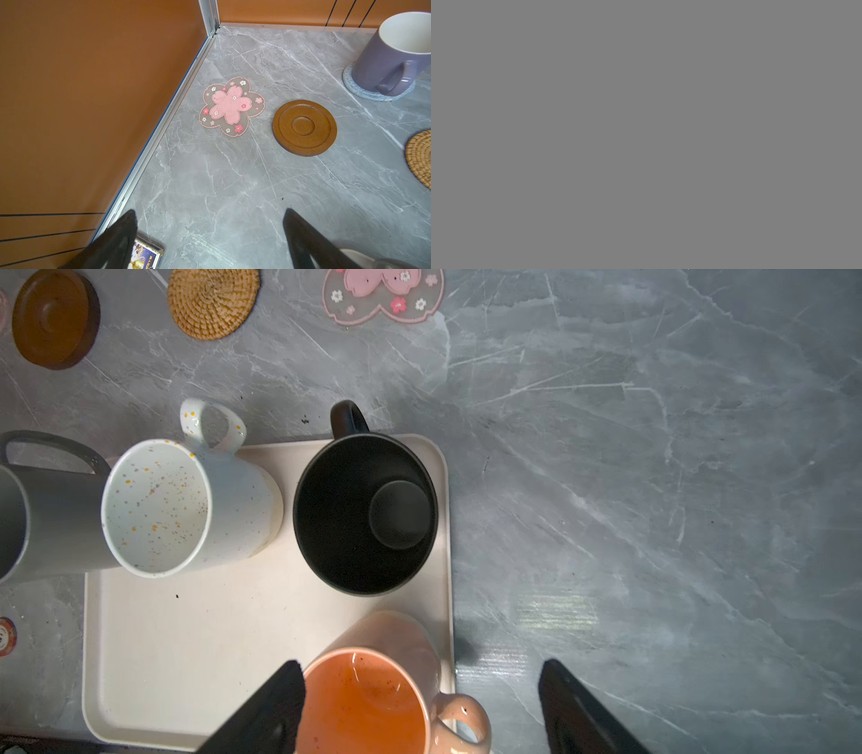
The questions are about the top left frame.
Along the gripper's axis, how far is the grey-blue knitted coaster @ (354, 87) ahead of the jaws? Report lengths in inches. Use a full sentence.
The fingertips would draw level with the grey-blue knitted coaster @ (354, 87) after a forward move of 9.5 inches.
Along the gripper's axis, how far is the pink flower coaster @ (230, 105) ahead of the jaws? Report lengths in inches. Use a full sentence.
The fingertips would draw level with the pink flower coaster @ (230, 105) after a forward move of 11.2 inches.
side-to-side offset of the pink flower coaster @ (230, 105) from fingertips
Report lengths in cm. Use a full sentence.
Laterally, the pink flower coaster @ (230, 105) lies away from the gripper tips by 5.3 centimetres right.
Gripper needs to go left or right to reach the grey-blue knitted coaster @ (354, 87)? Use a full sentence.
To reach the grey-blue knitted coaster @ (354, 87), the hand has to go right.
